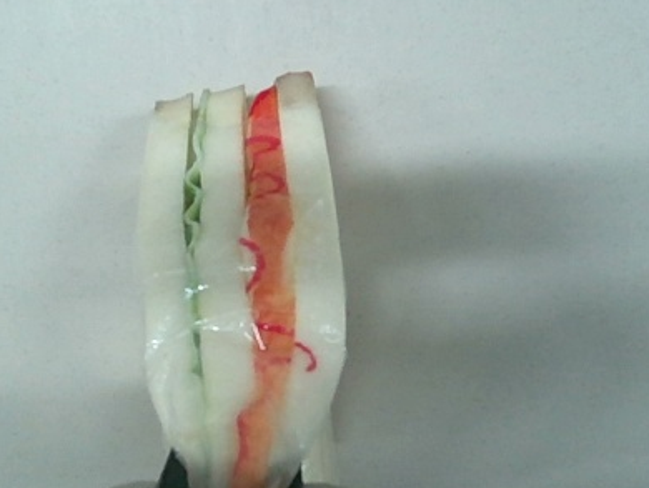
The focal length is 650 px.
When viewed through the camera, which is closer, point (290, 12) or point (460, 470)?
point (290, 12)

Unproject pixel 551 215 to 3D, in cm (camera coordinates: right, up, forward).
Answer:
(7.5, 0.9, 21.9)

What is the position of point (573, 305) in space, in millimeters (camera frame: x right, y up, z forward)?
(86, -21, 227)

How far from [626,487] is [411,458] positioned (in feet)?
0.268

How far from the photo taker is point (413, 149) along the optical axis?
0.697 feet

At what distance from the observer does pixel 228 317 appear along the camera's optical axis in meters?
0.135

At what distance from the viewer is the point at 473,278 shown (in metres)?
0.224

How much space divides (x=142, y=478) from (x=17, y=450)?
1.88 inches

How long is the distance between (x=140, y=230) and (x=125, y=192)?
73 millimetres

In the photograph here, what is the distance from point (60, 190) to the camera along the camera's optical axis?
21.2 centimetres

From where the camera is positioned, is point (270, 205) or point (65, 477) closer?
point (270, 205)

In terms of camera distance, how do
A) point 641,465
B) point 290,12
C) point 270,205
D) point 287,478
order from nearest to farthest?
point 287,478, point 270,205, point 290,12, point 641,465

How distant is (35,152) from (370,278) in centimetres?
12.0

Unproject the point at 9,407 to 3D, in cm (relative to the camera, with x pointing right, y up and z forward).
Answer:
(-11.6, -6.0, 23.0)

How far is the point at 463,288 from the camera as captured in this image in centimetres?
22.4

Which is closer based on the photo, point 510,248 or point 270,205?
point 270,205

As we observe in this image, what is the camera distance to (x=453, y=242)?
22.0 centimetres

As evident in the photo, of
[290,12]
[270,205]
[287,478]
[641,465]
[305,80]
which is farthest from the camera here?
[641,465]

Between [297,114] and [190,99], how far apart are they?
0.108 ft

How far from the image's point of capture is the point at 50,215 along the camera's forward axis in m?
0.213

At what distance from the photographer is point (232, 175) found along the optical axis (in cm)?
15.5

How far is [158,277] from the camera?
14.0 centimetres

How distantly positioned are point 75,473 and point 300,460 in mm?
149
